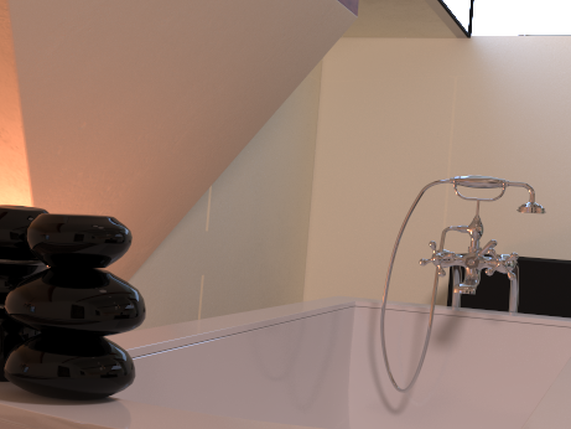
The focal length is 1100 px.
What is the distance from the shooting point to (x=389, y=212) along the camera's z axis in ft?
19.9

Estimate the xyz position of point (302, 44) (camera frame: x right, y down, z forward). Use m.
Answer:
(0.05, -0.53, 3.43)

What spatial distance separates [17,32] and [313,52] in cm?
155

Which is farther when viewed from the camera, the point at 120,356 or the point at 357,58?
the point at 357,58

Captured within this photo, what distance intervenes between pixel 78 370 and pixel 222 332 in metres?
0.91

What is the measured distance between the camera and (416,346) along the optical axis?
3.04m

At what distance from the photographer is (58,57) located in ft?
7.70

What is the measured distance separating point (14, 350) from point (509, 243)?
491cm

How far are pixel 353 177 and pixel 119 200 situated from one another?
119 inches

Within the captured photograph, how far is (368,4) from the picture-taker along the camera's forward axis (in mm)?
5216

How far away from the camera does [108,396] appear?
3.93 feet

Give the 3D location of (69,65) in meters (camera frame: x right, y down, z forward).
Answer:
(-0.48, -0.33, 2.41)

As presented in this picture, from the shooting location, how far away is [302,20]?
10.8ft

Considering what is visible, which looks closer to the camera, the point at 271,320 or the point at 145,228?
the point at 271,320

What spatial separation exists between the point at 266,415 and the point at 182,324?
375 millimetres

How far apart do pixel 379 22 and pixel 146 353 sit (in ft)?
13.8

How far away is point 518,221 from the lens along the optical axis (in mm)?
5854

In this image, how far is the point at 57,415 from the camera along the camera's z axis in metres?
1.09

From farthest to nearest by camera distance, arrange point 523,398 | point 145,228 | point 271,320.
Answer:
point 145,228
point 523,398
point 271,320

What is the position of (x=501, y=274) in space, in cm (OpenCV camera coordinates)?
(91, 25, 477)

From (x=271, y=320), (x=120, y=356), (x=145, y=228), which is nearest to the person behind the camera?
(x=120, y=356)

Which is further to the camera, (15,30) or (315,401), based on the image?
(315,401)

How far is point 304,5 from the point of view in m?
3.21
